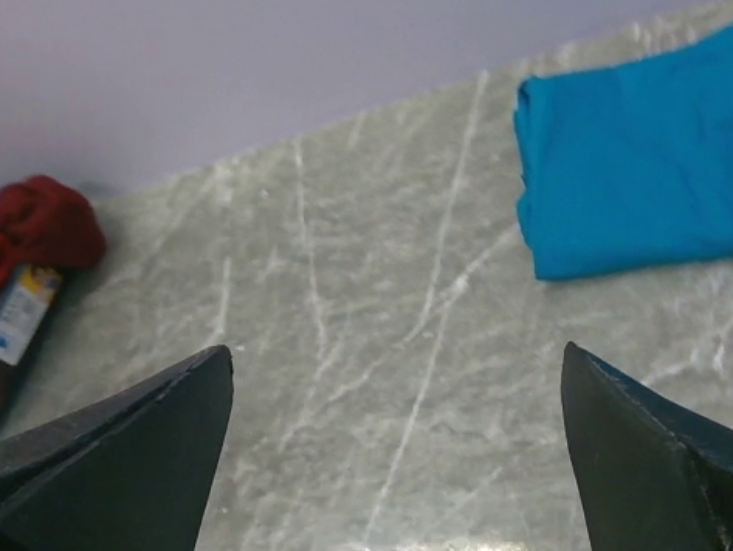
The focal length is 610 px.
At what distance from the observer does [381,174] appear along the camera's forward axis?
659 millimetres

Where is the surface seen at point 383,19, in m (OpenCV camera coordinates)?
(0.018, -0.264, 0.631)

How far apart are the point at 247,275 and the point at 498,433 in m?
0.337

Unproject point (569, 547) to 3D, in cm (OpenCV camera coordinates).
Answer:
(13.4, 18.0, 39.0)

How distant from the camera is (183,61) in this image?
27.21 inches

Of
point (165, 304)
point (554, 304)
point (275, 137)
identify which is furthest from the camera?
point (275, 137)

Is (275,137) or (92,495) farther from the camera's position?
(275,137)

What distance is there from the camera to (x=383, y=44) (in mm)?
656

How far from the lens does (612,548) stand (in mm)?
103

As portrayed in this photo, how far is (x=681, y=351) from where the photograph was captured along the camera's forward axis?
421 millimetres

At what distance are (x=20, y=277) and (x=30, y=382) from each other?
12.5 cm

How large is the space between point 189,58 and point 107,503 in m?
0.674

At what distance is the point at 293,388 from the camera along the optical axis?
0.563 m

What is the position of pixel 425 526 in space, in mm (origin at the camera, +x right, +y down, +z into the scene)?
(43, 184, 441)

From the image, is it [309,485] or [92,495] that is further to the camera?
[309,485]

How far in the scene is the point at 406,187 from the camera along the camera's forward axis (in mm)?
632

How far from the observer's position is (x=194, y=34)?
0.663 m

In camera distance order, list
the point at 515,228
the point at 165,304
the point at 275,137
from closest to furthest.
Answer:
the point at 515,228, the point at 165,304, the point at 275,137

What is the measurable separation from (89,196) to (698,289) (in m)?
0.796

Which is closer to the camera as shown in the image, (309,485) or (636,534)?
(636,534)

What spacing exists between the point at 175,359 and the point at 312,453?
0.214 metres

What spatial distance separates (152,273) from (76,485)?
2.289ft

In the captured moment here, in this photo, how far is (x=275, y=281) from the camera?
647 millimetres
